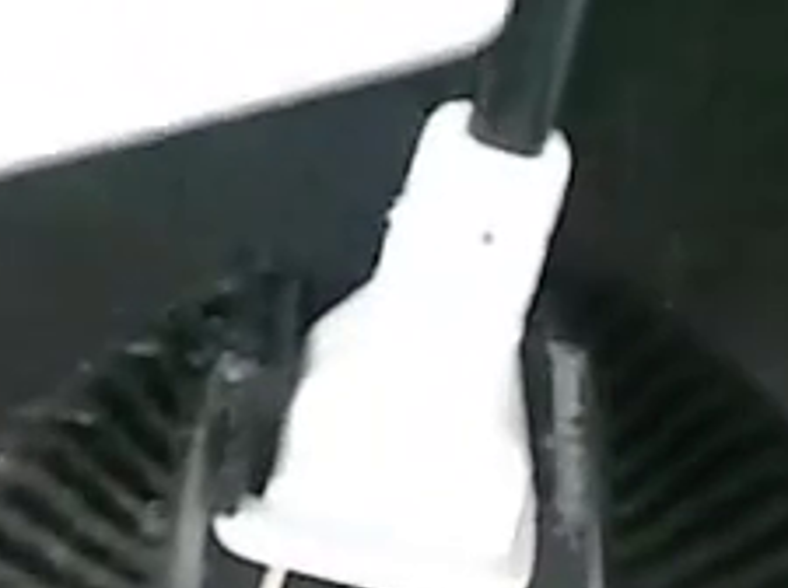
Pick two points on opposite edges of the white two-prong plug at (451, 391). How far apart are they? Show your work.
Real span ≈ 3.5 cm
Opposite edges: (357, 587), (568, 149)
Apparent span = √((568 - 357)² + (587 - 149)²) = 486 px
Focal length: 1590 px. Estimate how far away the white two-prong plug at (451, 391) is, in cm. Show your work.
Depth = focal length × real span / apparent span = 1590 × 3.5 / 486 = 11.5 cm
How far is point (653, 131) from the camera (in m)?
0.114
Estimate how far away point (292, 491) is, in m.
0.114
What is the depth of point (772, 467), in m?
0.101
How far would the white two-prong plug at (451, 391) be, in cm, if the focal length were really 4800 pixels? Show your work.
Depth = focal length × real span / apparent span = 4800 × 3.5 / 486 = 34.6 cm
